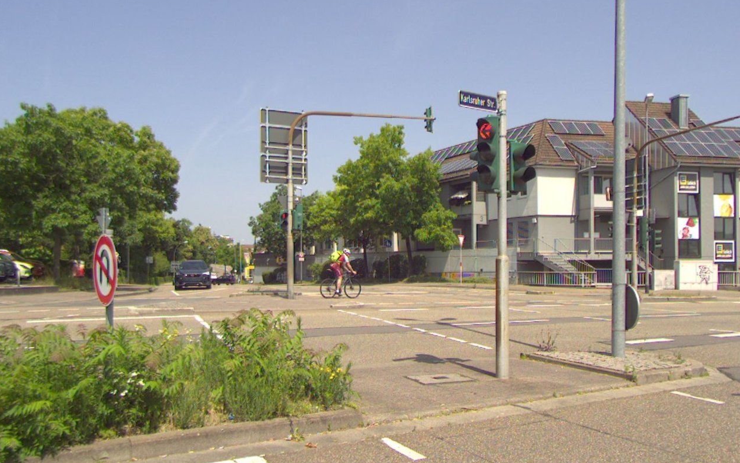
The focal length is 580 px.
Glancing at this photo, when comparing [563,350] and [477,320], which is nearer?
[563,350]

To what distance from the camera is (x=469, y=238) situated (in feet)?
142

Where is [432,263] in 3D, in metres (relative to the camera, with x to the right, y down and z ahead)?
(5.05, 2.56, 47.50)

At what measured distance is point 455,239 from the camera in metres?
40.0

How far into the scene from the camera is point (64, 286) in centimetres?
2457

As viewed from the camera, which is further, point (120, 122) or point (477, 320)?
point (120, 122)

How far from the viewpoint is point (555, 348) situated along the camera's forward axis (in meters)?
8.84

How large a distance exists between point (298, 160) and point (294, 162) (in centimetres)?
13

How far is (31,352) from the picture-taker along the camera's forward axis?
15.1 feet

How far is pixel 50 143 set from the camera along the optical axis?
2409 centimetres

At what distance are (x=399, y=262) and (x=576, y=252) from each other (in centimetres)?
1486

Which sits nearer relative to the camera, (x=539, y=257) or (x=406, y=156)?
(x=539, y=257)

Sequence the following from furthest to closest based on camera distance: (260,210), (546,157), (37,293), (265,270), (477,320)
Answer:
(265,270), (260,210), (546,157), (37,293), (477,320)

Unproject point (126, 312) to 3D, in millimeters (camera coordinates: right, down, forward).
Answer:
(-5818, 1838, 13451)

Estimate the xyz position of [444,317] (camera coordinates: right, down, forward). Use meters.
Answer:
(1.77, 1.98, 13.90)

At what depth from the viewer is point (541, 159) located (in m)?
39.7

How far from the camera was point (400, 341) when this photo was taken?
990 cm

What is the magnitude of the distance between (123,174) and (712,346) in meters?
23.2

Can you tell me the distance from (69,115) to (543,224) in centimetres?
2949

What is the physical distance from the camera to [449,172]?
45.2m

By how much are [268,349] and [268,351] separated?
0.14 meters

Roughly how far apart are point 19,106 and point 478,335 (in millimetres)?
21425

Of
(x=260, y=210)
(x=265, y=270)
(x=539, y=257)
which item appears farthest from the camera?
(x=265, y=270)
